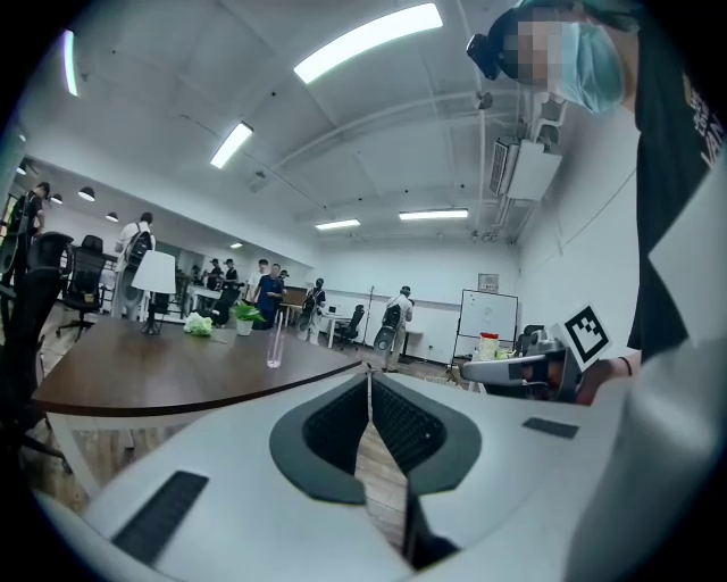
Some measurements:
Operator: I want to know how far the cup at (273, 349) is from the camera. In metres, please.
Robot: The camera is 0.63 meters from the cup at (273, 349).
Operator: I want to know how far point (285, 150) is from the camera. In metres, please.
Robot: The camera is 2.51 meters from point (285, 150).
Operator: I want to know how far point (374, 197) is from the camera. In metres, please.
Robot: The camera is 3.50 meters from point (374, 197).
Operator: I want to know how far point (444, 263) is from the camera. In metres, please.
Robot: The camera is 3.83 meters from point (444, 263).
